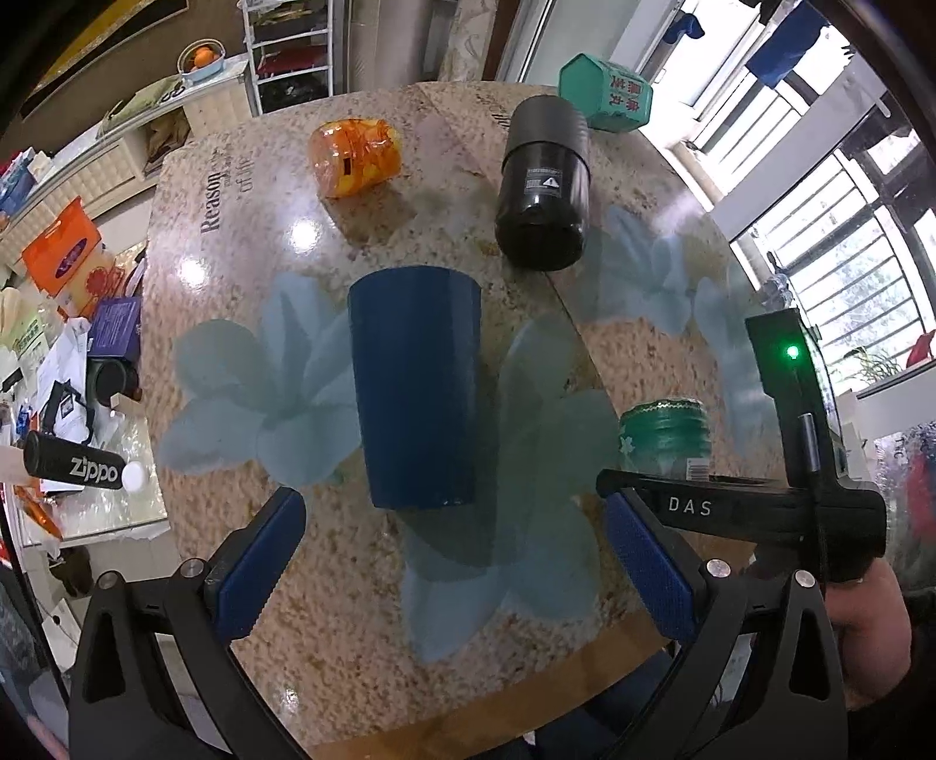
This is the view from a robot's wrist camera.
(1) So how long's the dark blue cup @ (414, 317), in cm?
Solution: Approximately 11.1 centimetres.
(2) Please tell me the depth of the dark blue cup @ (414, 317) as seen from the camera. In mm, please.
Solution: I'd estimate 161 millimetres.
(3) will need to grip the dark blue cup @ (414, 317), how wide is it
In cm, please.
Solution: It's about 5.8 centimetres across.
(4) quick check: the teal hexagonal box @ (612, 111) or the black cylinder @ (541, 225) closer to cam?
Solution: Closer: the black cylinder
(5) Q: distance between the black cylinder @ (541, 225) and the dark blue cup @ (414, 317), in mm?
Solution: ~113 millimetres
